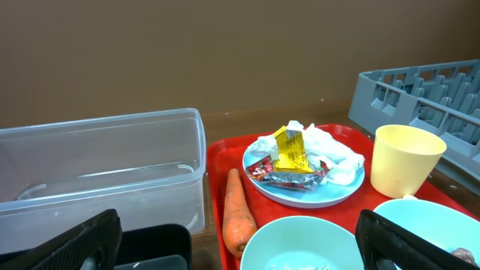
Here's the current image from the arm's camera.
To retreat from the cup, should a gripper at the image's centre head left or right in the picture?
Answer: left
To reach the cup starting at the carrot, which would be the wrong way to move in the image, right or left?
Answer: left
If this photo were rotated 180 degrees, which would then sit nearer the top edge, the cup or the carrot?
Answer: the carrot
